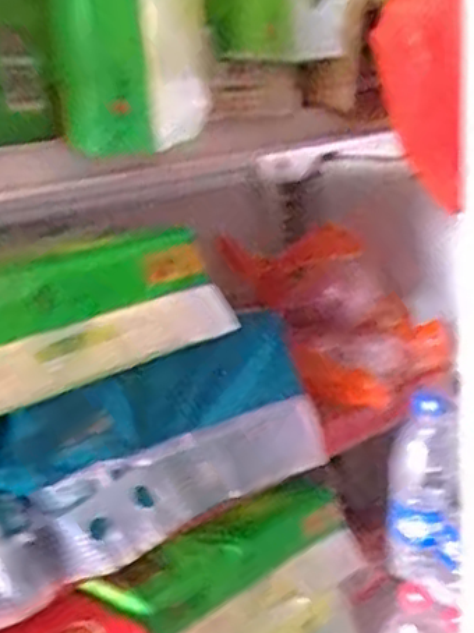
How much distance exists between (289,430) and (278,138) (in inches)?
10.62

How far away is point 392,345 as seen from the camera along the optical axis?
1.07 metres

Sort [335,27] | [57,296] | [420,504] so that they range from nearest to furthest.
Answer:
1. [57,296]
2. [335,27]
3. [420,504]

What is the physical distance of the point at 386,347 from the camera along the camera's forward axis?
1.07 m

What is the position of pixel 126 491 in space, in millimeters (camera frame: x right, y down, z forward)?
(-89, 142, 714)

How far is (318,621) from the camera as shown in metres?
0.90

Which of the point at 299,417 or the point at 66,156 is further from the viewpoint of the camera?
the point at 299,417

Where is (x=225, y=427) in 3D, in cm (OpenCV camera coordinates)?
(-1.0, 9.9, 77.8)

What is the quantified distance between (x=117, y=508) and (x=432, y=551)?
0.34m

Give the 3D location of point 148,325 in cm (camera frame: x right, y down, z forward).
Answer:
(-6.8, 0.9, 70.2)

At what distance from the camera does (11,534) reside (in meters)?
0.67

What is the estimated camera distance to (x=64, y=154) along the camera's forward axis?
706 millimetres

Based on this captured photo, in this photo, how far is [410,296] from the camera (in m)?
1.10

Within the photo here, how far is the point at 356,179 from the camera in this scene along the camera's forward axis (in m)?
1.17

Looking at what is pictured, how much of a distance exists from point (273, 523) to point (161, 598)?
150 millimetres

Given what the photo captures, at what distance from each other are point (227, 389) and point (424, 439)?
204 mm

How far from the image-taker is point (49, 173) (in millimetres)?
712

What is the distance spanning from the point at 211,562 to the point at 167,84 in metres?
0.43

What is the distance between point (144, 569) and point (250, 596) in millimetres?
110

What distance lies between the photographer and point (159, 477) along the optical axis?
72.4 cm

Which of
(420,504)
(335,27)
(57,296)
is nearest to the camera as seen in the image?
(57,296)
